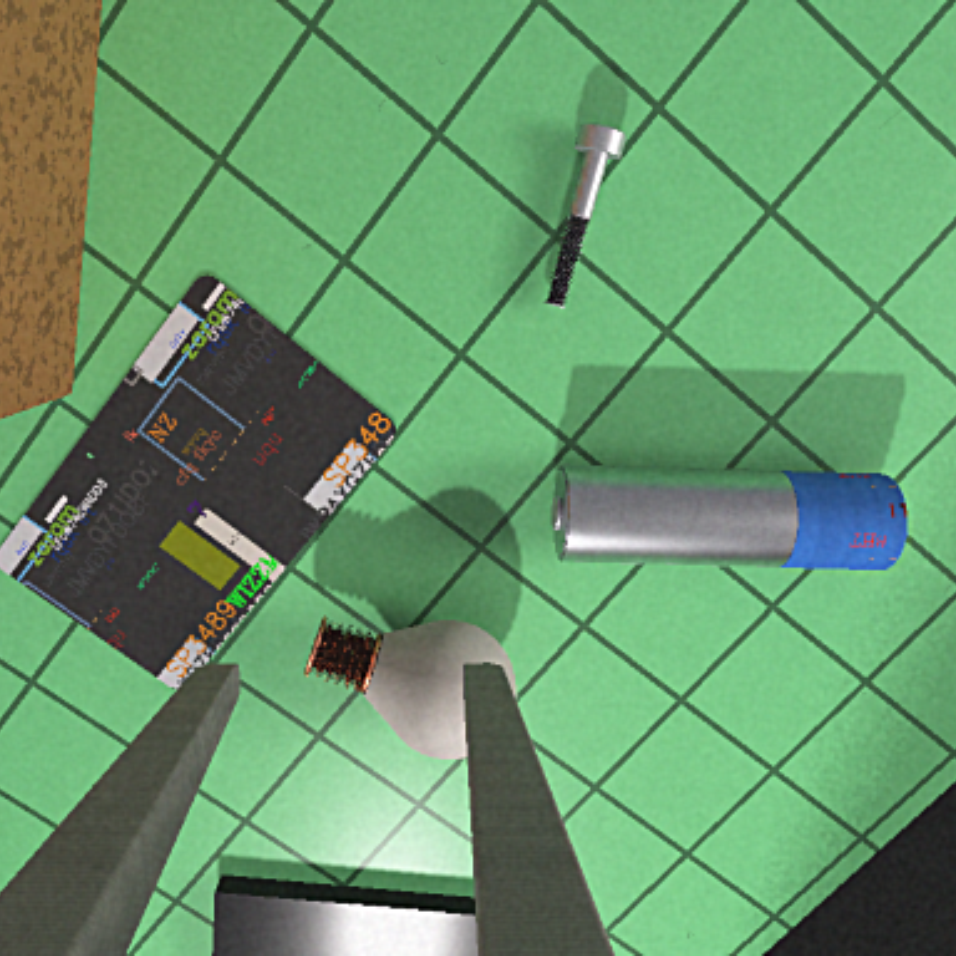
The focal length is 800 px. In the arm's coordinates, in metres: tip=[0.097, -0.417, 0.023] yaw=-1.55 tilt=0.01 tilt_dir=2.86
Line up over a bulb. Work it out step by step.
Bulb: at (412, 675)
Spot straight below the gripper: (389, 502)
Error right in the image ≈ 0.005 m
Error up in the image ≈ -0.030 m
Image right, in the arm's axes = (cos(yaw), sin(yaw)) = (cos(-1.55), sin(-1.55)) = (0.021, -1.000)
Image up, in the arm's axes = (-sin(yaw), cos(yaw)) = (1.000, 0.021)
Move = error right × image right + error up × image up = 0.005 × (0.021, -1.000) + (-0.030) × (1.000, 0.021) = (-0.030, -0.006) m
Target = tip + move = (0.097, -0.417) + (-0.030, -0.006) = (0.067, -0.423) m
Distance to move = √((-0.030)² + (-0.006)²) = 0.031 m
Lined up to begin with (within 0.02 m)? 0.031 ≥ 0.02, so no
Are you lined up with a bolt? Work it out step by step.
Bolt: at (583, 200)
Spot straight below the gripper: (389, 502)
Error right in the image ≈ 0.040 m
Error up in the image ≈ 0.065 m
Image right, in the arm's axes = (cos(yaw), sin(yaw)) = (cos(-1.55), sin(-1.55)) = (0.021, -1.000)
Image up, in the arm's axes = (-sin(yaw), cos(yaw)) = (1.000, 0.021)
Move = error right × image right + error up × image up = 0.040 × (0.021, -1.000) + 0.065 × (1.000, 0.021) = (0.066, -0.039) m
Target = tip + move = (0.097, -0.417) + (0.066, -0.039) = (0.163, -0.456) m
Distance to move = √(0.066² + (-0.039)²) = 0.077 m
Lined up (within 0.02 m)? 0.077 ≥ 0.02, so no
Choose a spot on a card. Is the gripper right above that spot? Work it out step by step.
Card: at (195, 484)
Spot straight below the gripper: (389, 502)
Error right in the image ≈ -0.044 m
Error up in the image ≈ 0.005 m
Image right, in the arm's axes = (cos(yaw), sin(yaw)) = (cos(-1.55), sin(-1.55)) = (0.021, -1.000)
Image up, in the arm's axes = (-sin(yaw), cos(yaw)) = (1.000, 0.021)
Move = error right × image right + error up × image up = -0.044 × (0.021, -1.000) + 0.005 × (1.000, 0.021) = (0.004, 0.044) m
Target = tip + move = (0.097, -0.417) + (0.004, 0.044) = (0.101, -0.373) m
Distance to move = √(0.004² + 0.044²) = 0.044 m
Lined up (within 0.02 m)? 0.044 ≥ 0.02, so no
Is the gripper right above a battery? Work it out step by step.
Battery: at (728, 519)
Spot straight below the gripper: (389, 502)
Error right in the image ≈ 0.070 m
Error up in the image ≈ 0.003 m
Image right, in the arm's axes = (cos(yaw), sin(yaw)) = (cos(-1.55), sin(-1.55)) = (0.021, -1.000)
Image up, in the arm's axes = (-sin(yaw), cos(yaw)) = (1.000, 0.021)
Move = error right × image right + error up × image up = 0.070 × (0.021, -1.000) + 0.003 × (1.000, 0.021) = (0.004, -0.070) m
Target = tip + move = (0.097, -0.417) + (0.004, -0.070) = (0.101, -0.487) m
Distance to move = √(0.004² + (-0.070)²) = 0.070 m
Lined up (within 0.02 m)? 0.070 ≥ 0.02, so no
